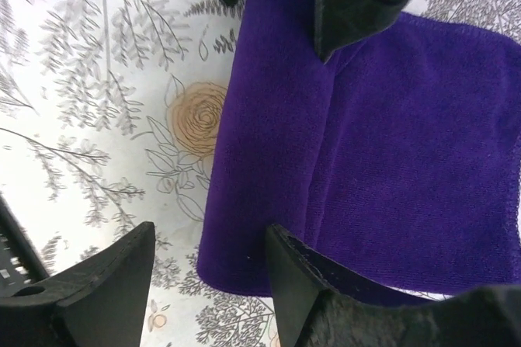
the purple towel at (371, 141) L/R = right
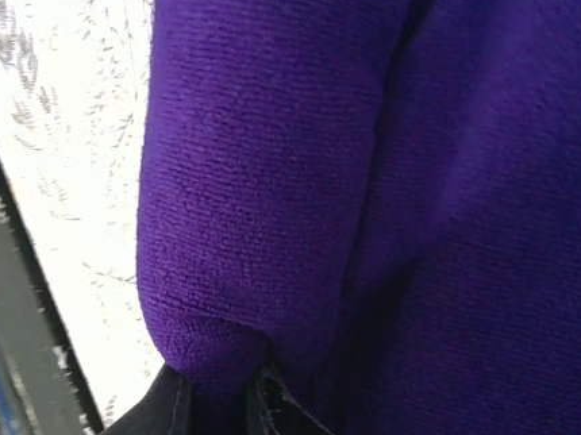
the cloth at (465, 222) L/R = right
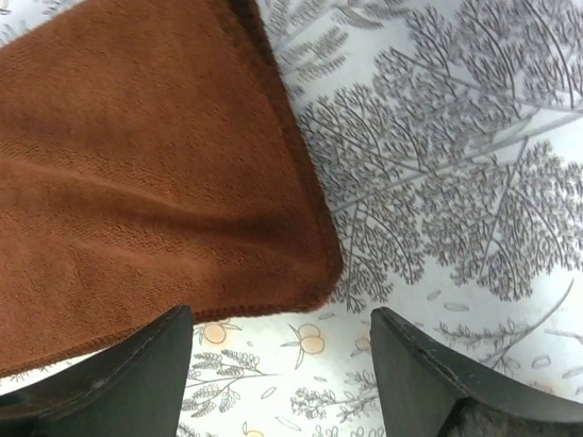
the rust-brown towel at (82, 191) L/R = left
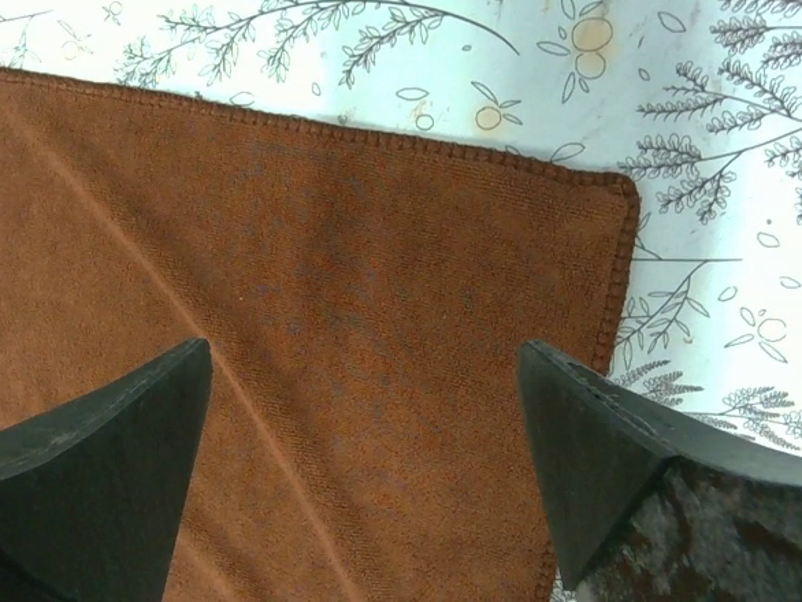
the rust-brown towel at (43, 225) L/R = left
